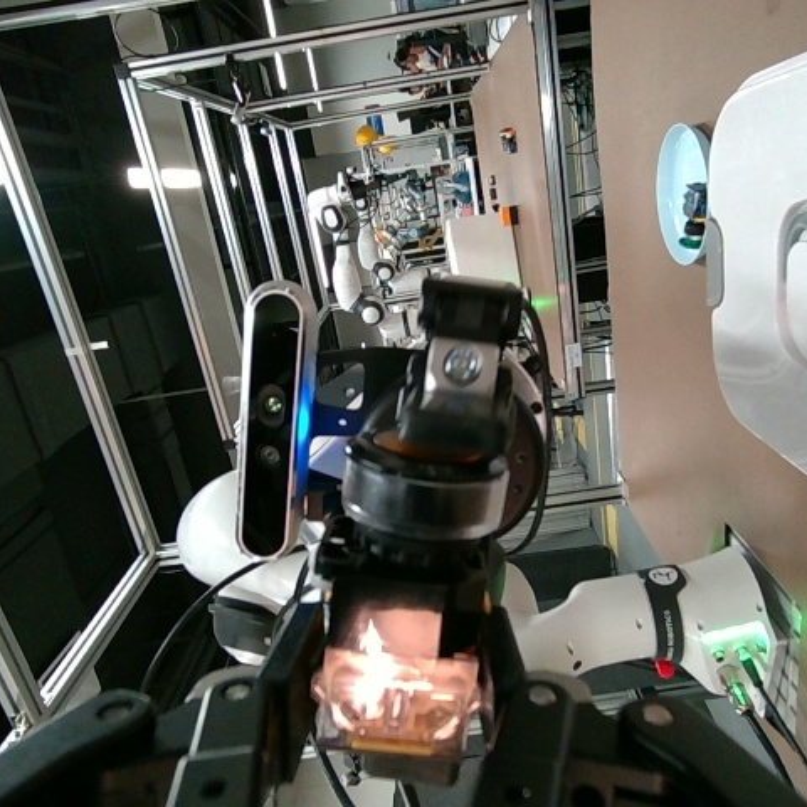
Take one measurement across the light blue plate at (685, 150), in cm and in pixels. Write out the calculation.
Physical span ≈ 18.7 cm
Edges: (677, 261), (685, 125)
Span in pixels = √((685 - 677)² + (261 - 125)²) = 136 px
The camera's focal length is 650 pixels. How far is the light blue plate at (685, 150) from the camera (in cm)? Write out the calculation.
Depth = focal length · physical span / span in pixels = 650 · 18.7 / 136 = 89.4 cm
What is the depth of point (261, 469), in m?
0.226
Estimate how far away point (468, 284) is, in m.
0.152
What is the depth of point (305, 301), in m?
0.219
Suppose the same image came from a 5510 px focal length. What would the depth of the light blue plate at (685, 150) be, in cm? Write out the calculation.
Depth = focal length · physical span / span in pixels = 5510 · 18.7 / 136 = 757.6 cm
